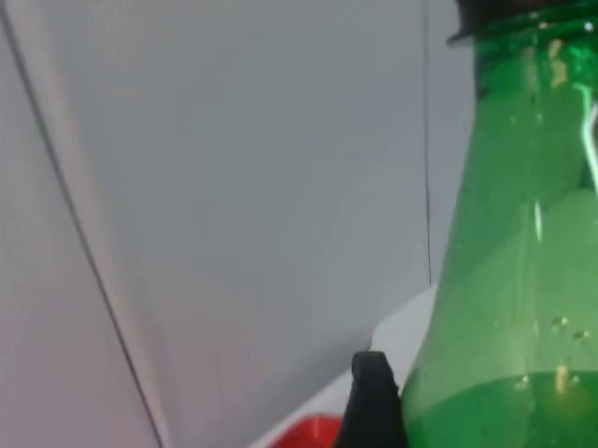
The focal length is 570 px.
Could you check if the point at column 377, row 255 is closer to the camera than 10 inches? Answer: nope
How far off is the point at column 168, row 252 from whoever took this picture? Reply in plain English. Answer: That's 18.4 inches.
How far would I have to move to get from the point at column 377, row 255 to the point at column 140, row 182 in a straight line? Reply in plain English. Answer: Estimated: 12.2 inches.
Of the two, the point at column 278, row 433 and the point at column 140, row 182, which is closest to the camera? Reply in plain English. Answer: The closer one is the point at column 140, row 182.
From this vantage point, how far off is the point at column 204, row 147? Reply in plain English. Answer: About 18.1 inches.
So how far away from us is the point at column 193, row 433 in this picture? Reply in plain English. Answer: Close to 21.9 inches.
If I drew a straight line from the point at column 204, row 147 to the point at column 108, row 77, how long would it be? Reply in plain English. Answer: About 3.6 inches apart.
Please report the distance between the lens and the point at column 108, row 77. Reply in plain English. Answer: 15.5 inches from the camera.
